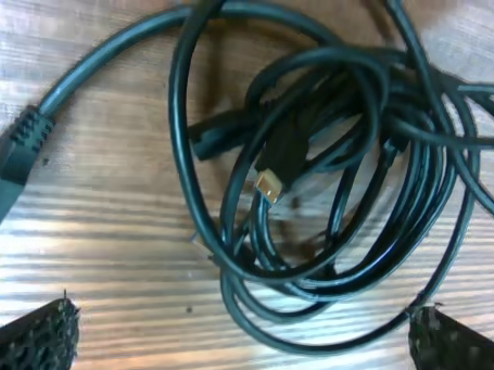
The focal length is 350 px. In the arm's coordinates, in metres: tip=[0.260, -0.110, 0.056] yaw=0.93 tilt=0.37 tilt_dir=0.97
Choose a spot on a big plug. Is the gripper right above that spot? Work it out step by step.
Big plug: pixel (0, 185)
Spot straight below the gripper: (206, 242)
Error right in the picture: about -0.059 m
Error up in the picture: about 0.029 m
Picture right, in the arm's axes = (cos(yaw), sin(yaw)) = (cos(0.93), sin(0.93)) = (0.598, 0.802)
Picture up, in the arm's axes = (-sin(yaw), cos(yaw)) = (-0.802, 0.598)
Move = error right * picture right + error up * picture up = -0.059 * (0.598, 0.802) + 0.029 * (-0.802, 0.598) = (-0.059, -0.030) m
New position = tip + move = (0.260, -0.110) + (-0.059, -0.030) = (0.201, -0.140) m
Length of the move = sqrt((-0.059)^2 + (-0.030)^2) = 0.066 m
Lined up (within 0.02 m)? 0.066 >= 0.02, so no
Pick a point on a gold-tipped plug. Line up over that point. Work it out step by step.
Gold-tipped plug: pixel (273, 182)
Spot straight below the gripper: (206, 242)
Error right in the picture: about 0.020 m
Error up in the picture: about 0.027 m
Picture right, in the arm's axes = (cos(yaw), sin(yaw)) = (cos(0.93), sin(0.93)) = (0.598, 0.802)
Picture up, in the arm's axes = (-sin(yaw), cos(yaw)) = (-0.802, 0.598)
Move = error right * picture right + error up * picture up = 0.020 * (0.598, 0.802) + 0.027 * (-0.802, 0.598) = (-0.010, 0.032) m
New position = tip + move = (0.260, -0.110) + (-0.010, 0.032) = (0.250, -0.078) m
Length of the move = sqrt((-0.010)^2 + 0.032^2) = 0.034 m
Already lined up (within 0.02 m)? 0.034 >= 0.02, so no
